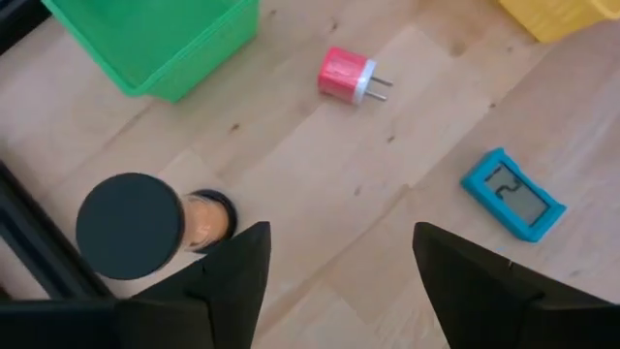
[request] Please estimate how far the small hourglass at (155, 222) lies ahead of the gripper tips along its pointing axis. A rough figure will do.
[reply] approx. 2 cm
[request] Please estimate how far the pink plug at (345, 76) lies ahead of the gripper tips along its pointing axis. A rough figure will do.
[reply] approx. 13 cm
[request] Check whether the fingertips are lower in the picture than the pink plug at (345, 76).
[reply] yes
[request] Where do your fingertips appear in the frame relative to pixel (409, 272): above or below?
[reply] above
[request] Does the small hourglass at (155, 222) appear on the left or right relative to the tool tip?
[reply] left
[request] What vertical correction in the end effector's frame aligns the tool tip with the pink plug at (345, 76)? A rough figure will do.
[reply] up 5 cm
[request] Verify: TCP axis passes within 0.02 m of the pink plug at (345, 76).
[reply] no
